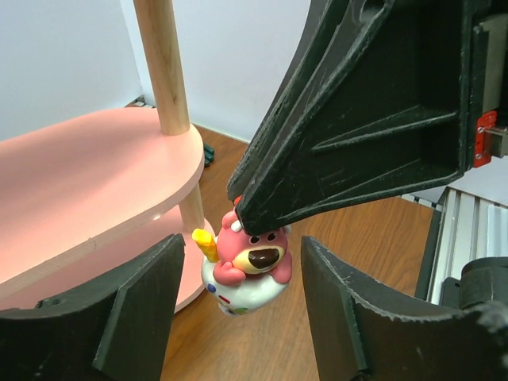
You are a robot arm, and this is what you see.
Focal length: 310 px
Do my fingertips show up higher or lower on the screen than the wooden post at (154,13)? In the image, the fingertips appear lower than the wooden post at (154,13).
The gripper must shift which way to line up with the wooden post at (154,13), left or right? Confirmed: left.
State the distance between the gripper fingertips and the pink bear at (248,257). 1.2 inches.
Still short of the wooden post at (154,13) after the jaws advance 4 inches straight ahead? yes
